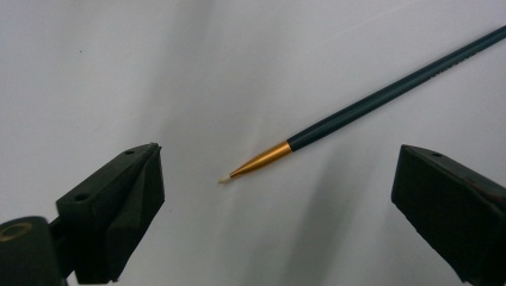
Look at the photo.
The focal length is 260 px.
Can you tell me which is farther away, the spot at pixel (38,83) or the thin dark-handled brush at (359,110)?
The spot at pixel (38,83).

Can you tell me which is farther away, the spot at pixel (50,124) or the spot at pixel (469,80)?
The spot at pixel (50,124).

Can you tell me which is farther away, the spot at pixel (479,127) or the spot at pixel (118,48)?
The spot at pixel (118,48).

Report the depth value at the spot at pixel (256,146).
5.5 inches.

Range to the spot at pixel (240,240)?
5.7 inches.

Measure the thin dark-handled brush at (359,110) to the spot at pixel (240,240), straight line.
3.7 inches.

